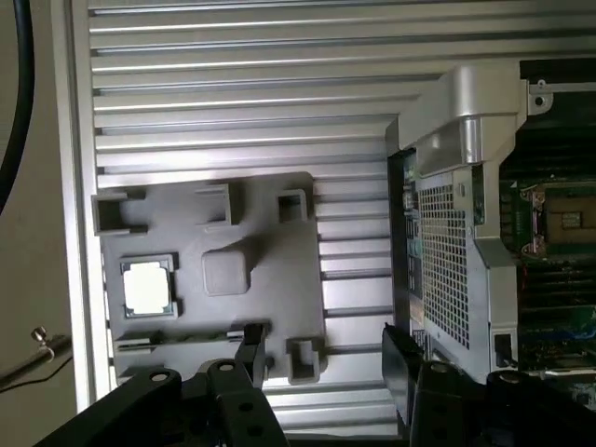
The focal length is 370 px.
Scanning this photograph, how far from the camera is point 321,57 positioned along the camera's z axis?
0.374 meters

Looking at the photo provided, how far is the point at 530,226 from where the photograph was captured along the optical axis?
362 millimetres

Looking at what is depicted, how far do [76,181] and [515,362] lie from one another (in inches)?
16.26

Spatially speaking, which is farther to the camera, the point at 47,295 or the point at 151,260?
the point at 47,295

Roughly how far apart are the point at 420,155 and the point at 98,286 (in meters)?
0.342

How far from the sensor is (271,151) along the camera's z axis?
0.374 m

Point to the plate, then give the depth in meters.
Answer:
(223,223), 0.331 meters

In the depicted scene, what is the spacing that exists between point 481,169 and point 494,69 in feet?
0.189

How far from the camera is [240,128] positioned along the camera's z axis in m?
0.374

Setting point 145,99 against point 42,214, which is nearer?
point 145,99

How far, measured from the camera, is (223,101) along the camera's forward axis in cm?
37.3

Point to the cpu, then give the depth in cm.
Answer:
[146,286], 35.8 cm

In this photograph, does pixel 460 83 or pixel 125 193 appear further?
pixel 125 193

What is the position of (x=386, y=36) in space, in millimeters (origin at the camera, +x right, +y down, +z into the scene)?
(92, -197, 376)

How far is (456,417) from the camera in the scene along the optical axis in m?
0.076

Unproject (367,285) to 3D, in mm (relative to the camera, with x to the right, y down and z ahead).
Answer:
(73, 60, 381)

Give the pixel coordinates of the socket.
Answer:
(563, 219)

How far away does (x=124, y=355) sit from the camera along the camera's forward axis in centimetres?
35.1

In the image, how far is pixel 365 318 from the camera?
1.252 ft

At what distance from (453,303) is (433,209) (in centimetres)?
7.3
